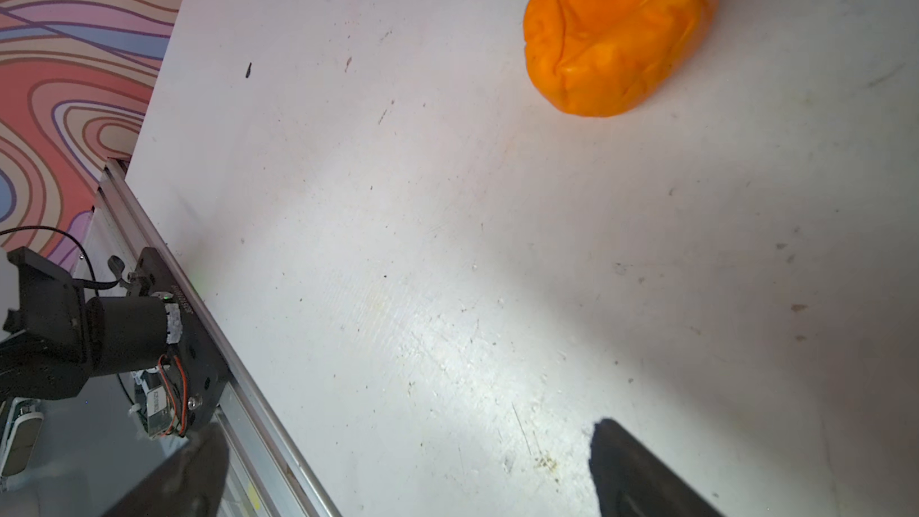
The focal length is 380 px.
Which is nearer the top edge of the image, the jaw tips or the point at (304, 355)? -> The point at (304, 355) is closer to the top edge than the jaw tips.
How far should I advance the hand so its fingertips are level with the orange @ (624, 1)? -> Approximately 3.6 inches.
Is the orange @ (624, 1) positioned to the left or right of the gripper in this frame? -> The answer is right.
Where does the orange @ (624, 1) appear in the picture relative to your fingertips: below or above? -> In the picture, the orange @ (624, 1) is above the fingertips.
